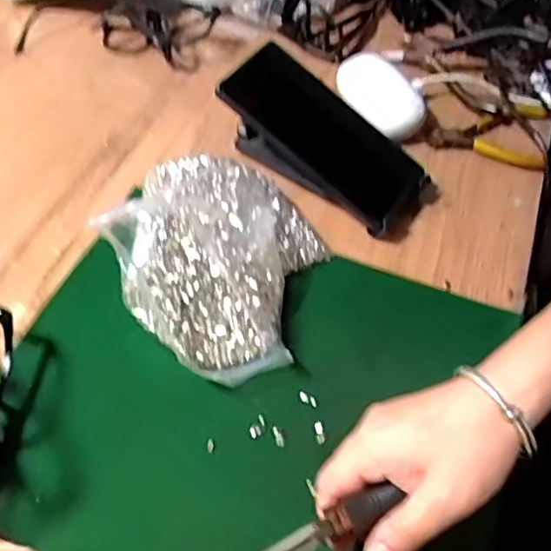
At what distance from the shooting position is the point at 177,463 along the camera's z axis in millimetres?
378

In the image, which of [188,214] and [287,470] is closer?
[287,470]

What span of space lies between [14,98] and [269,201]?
262 millimetres

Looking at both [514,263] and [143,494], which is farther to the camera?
[514,263]

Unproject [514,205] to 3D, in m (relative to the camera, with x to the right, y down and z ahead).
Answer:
(0.200, -0.059, 0.513)

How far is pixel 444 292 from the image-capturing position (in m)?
0.451

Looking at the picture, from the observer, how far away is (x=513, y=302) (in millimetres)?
454

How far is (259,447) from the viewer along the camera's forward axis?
1.264 feet

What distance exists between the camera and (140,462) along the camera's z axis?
0.378m

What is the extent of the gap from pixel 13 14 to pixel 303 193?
0.386 m

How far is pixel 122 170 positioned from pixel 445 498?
35.9 cm

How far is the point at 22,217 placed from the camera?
1.595 ft

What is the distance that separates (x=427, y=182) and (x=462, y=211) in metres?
0.037

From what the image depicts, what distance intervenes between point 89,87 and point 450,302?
36.8 centimetres

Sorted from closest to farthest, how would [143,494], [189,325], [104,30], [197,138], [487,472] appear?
1. [487,472]
2. [143,494]
3. [189,325]
4. [197,138]
5. [104,30]

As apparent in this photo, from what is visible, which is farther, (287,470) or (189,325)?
(189,325)

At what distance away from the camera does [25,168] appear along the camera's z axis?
1.677 feet

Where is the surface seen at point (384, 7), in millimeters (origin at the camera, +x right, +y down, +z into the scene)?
(120, -294, 664)

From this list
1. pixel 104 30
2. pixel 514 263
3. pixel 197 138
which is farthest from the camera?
pixel 104 30

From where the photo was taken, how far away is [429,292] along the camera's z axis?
453 millimetres

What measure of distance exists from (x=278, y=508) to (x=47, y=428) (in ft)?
0.481

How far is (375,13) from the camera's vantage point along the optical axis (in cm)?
66.7

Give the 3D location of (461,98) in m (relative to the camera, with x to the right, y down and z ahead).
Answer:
(0.178, -0.169, 0.580)
